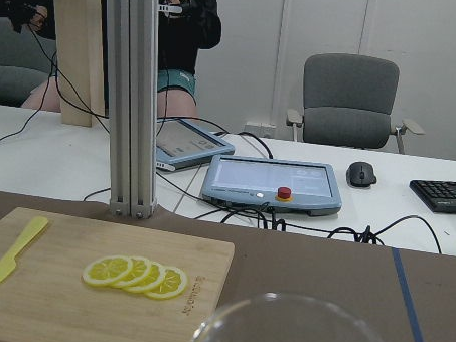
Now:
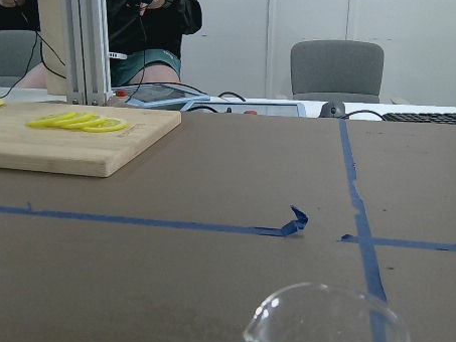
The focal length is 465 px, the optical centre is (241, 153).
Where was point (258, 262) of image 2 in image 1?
out of view
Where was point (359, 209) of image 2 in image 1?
out of view
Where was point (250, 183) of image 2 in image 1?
out of view
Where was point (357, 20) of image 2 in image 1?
[373, 30]
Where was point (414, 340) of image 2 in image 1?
out of view
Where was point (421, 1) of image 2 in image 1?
[439, 16]
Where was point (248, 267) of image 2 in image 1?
out of view
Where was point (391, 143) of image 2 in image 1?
[454, 308]
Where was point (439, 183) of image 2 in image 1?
out of view
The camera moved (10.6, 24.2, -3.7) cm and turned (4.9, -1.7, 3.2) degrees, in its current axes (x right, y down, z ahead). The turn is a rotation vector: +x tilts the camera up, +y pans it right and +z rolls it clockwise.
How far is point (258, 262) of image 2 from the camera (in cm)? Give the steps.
In image 1: out of view, so can't triangulate
Depth ≈ 31.2 cm
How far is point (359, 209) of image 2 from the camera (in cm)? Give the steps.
In image 1: out of view, so can't triangulate
Depth ≈ 39.8 cm
